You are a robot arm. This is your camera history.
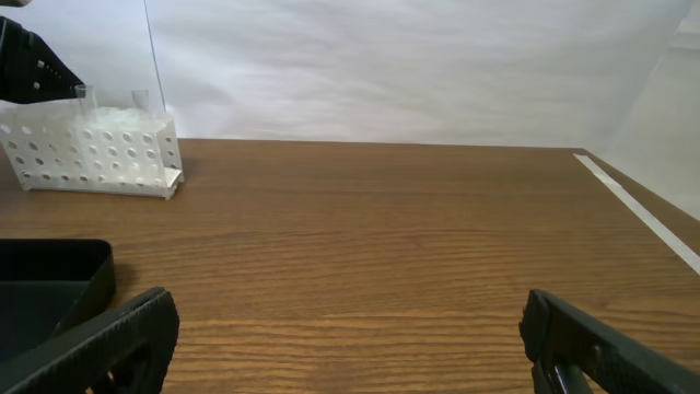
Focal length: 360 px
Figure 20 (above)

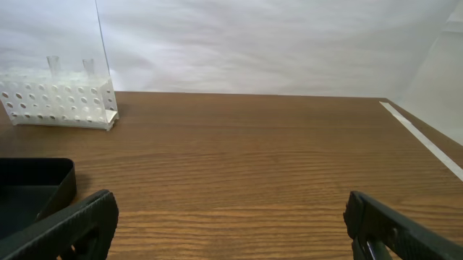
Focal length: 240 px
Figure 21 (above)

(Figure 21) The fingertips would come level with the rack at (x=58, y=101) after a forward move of 11.3 inches.
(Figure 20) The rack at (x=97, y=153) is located 17.4 inches from the end effector's fingertips.
